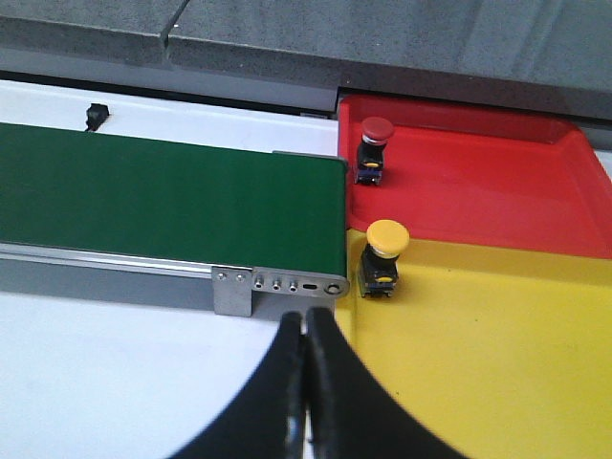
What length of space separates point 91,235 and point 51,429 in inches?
5.79

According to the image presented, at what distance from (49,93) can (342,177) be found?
16.97 inches

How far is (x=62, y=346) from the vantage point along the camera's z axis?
395mm

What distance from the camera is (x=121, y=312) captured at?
0.421m

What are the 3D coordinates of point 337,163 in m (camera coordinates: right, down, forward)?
(0.035, -0.055, 0.479)

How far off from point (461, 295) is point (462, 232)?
8.4cm

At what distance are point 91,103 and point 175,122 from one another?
0.115 metres

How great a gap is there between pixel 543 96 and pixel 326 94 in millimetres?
271

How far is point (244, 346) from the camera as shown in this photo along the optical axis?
40.8 cm

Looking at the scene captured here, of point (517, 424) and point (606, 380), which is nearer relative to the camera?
point (517, 424)

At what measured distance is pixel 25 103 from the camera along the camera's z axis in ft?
2.014

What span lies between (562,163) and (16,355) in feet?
2.111

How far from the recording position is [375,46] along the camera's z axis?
60.8cm

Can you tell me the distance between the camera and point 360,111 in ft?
2.098

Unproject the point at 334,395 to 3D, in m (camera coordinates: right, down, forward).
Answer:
(0.005, 0.028, 0.076)

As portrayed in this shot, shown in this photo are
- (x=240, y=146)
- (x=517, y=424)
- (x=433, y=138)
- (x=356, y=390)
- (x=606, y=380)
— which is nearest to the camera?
(x=356, y=390)

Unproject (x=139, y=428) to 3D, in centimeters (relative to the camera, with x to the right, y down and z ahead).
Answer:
(-12.2, 15.7, 35.5)

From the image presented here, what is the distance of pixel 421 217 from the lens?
52.9cm

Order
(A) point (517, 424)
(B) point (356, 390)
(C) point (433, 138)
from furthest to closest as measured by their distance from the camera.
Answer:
(C) point (433, 138)
(A) point (517, 424)
(B) point (356, 390)

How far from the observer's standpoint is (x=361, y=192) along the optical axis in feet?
1.807

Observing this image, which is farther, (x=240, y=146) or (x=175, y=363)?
(x=240, y=146)

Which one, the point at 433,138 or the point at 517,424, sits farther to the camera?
the point at 433,138

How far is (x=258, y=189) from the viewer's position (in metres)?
0.444
